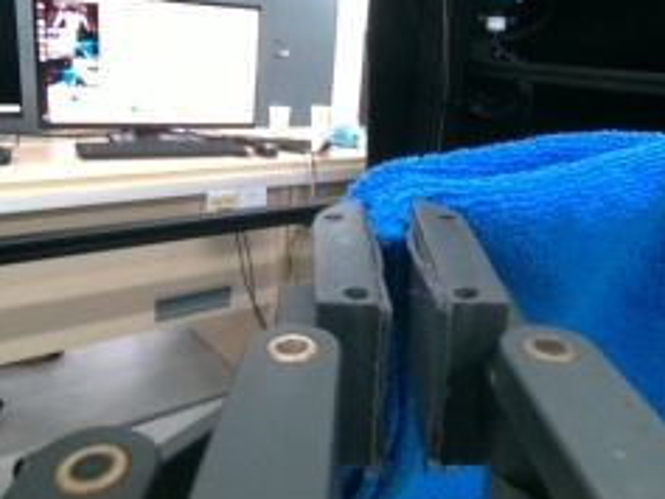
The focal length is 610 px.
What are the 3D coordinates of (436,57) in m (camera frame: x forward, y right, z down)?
(1.386, 0.238, -0.444)

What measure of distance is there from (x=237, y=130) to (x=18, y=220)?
0.826m

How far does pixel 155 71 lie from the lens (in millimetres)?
1679

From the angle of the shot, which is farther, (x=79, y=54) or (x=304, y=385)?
(x=79, y=54)

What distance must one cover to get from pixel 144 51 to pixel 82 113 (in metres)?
0.239

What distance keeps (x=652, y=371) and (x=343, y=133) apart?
1.780m

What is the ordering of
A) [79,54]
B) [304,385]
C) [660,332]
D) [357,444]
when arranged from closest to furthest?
[304,385] → [357,444] → [660,332] → [79,54]

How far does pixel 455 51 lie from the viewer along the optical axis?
138.9 centimetres

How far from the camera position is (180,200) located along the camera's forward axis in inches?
56.88

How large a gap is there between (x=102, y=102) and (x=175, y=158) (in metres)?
0.273

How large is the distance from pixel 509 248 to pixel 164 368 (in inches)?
78.21

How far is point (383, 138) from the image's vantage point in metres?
1.442

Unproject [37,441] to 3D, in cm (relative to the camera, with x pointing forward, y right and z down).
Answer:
(160.3, -77.3, 50.2)

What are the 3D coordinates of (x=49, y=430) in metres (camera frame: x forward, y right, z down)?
(1.646, -0.764, 0.486)

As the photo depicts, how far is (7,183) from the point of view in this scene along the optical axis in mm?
1228

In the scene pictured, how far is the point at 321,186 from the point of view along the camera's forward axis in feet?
5.521

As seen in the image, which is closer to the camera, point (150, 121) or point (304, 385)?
point (304, 385)

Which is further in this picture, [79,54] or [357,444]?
[79,54]

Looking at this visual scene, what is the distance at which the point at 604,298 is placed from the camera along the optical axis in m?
0.165

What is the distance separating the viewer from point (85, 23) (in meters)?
1.541

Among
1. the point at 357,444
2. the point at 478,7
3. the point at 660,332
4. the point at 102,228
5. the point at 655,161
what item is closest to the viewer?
the point at 357,444

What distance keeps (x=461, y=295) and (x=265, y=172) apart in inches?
59.36

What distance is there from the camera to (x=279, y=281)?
5.679 ft
